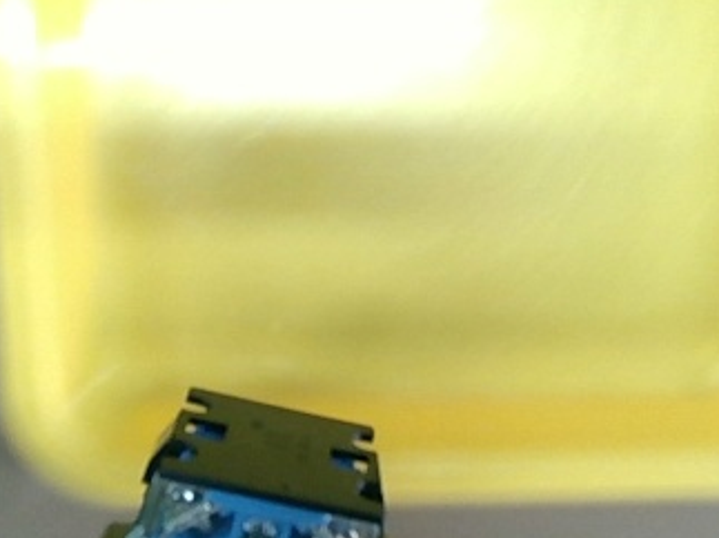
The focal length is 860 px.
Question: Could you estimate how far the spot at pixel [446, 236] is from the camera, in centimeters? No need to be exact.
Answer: 28 cm

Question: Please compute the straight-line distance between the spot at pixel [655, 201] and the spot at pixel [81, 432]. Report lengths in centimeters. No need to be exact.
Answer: 20 cm

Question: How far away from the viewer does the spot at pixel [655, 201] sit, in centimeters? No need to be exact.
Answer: 28 cm

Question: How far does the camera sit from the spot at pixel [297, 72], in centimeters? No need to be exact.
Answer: 26 cm

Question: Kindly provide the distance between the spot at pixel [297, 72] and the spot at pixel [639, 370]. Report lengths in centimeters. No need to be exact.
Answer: 15 cm

